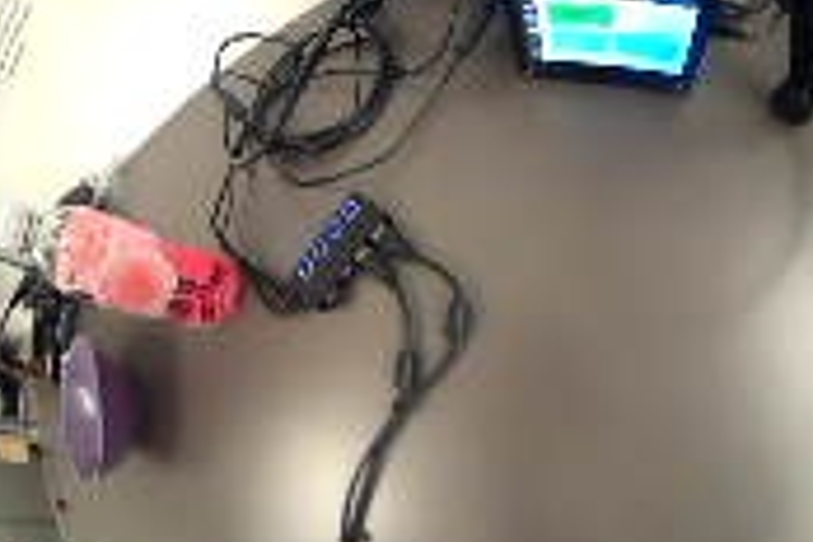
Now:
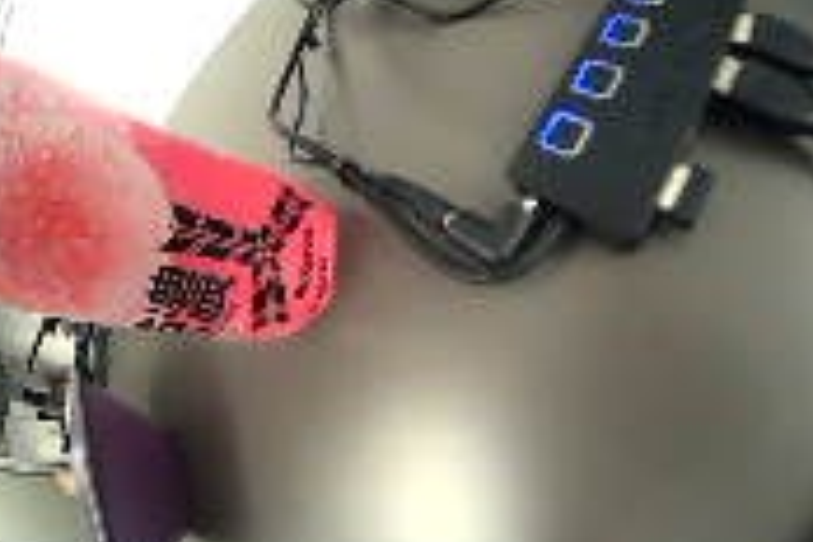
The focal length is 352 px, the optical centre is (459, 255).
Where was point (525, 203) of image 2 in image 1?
[292, 291]
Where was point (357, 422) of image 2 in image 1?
[236, 367]
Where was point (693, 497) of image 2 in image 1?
[336, 403]
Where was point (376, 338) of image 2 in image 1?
[247, 332]
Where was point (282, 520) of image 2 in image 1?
[198, 421]
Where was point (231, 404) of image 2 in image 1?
[178, 361]
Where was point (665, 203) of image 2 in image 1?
[326, 299]
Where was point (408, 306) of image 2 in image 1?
[260, 320]
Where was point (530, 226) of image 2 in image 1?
[293, 299]
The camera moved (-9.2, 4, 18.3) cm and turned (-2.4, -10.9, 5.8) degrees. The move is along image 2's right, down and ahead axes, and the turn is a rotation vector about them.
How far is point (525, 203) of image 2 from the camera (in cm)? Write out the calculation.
Same point in image 1: (292, 291)
Lens distortion: too large to triangulate
Depth by eye ≈ 9.1 cm
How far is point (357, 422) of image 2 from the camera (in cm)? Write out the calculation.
Same point in image 1: (236, 367)
Lens distortion: too large to triangulate
Depth by eye ≈ 12.1 cm
